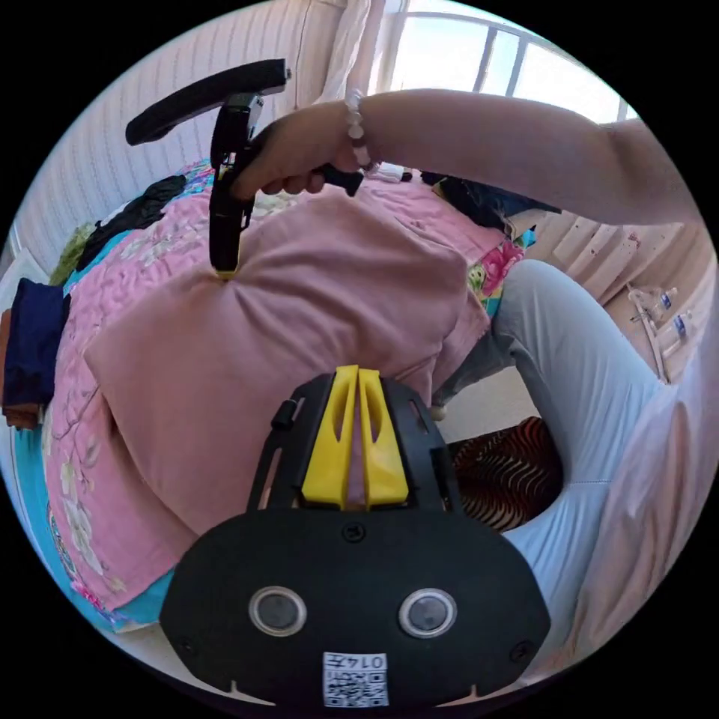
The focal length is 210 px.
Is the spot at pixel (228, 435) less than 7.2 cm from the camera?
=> no
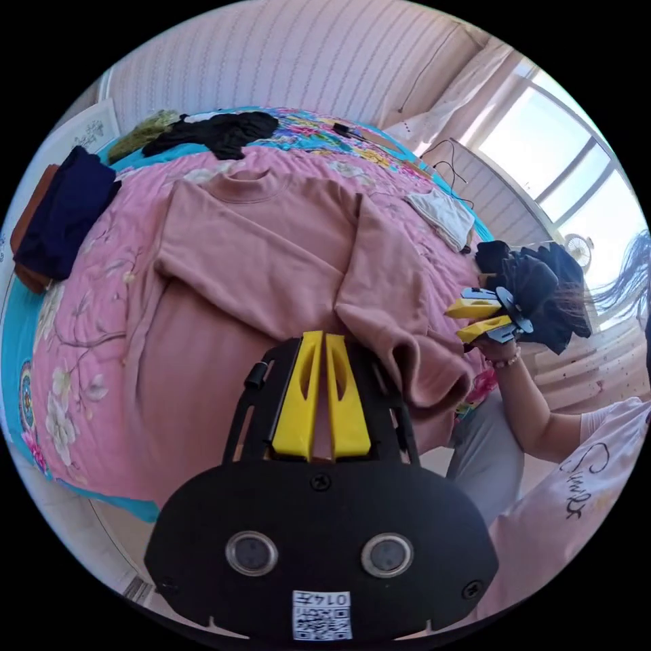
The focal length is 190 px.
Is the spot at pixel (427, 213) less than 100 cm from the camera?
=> yes
